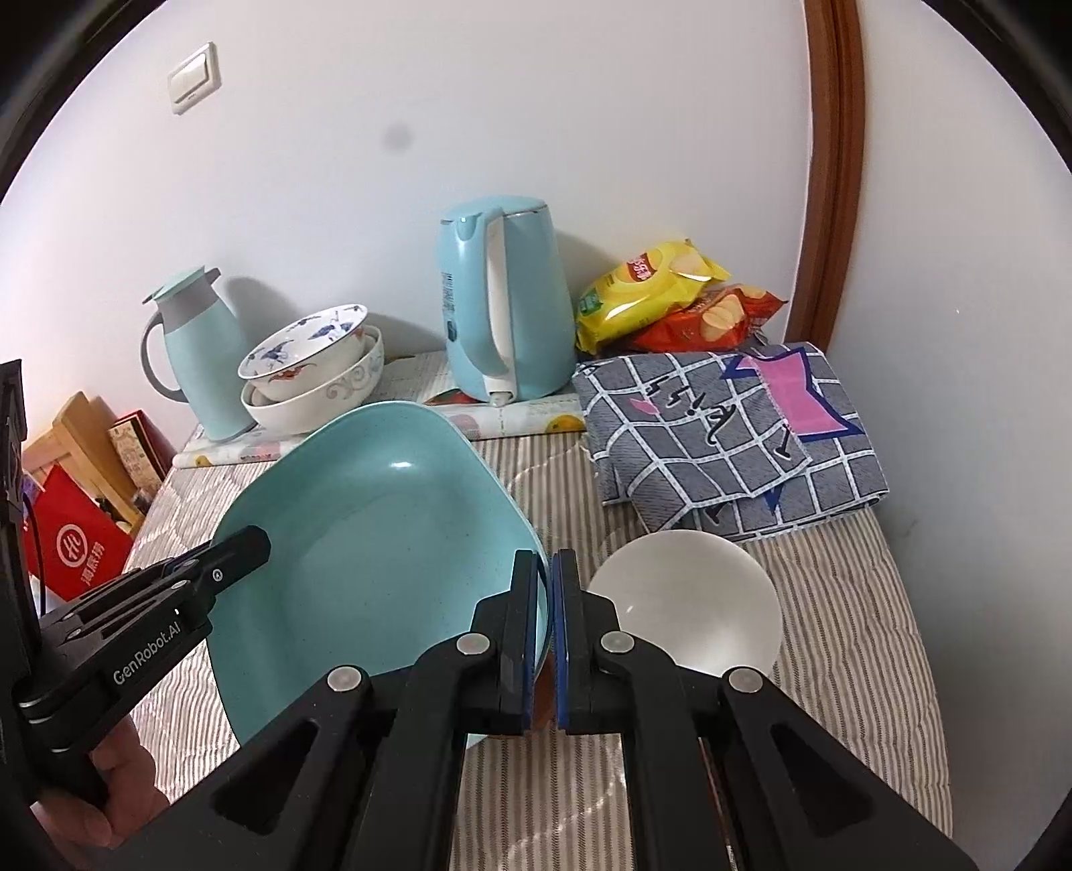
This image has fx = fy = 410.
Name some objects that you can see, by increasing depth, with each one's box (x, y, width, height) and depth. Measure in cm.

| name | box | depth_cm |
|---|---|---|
| white bowl | [589, 530, 194, 146] | 25.8 |
| folded gray plaid cloth | [573, 344, 315, 197] | 32.6 |
| red chip bag | [630, 285, 155, 67] | 34.8 |
| blue electric kettle | [438, 196, 138, 209] | 36.7 |
| white bowl | [241, 326, 144, 110] | 38.5 |
| yellow chip bag | [576, 240, 154, 114] | 39.7 |
| white bowl | [238, 304, 129, 97] | 49.1 |

